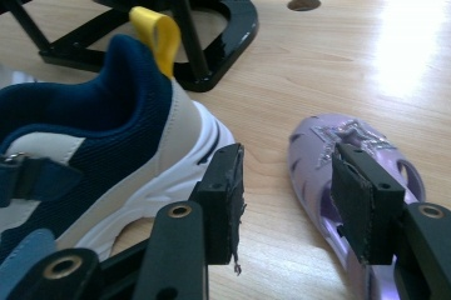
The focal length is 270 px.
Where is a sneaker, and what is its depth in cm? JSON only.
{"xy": [112, 140], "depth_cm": 13.6}
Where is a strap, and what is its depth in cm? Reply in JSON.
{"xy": [39, 179], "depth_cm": 12.3}
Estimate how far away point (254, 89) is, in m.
0.278
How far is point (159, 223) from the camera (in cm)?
6.5
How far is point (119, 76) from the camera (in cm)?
16.2
